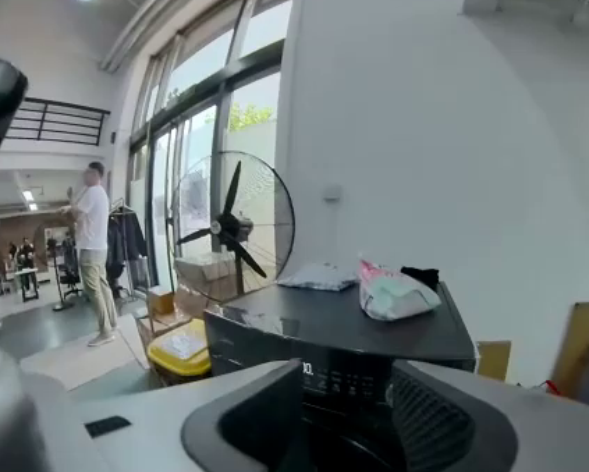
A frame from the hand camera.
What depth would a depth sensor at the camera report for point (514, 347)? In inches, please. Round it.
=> 26
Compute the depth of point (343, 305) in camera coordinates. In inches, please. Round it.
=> 22
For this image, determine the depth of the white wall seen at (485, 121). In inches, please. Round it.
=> 30
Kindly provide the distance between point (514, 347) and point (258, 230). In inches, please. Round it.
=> 71
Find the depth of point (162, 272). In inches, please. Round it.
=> 128
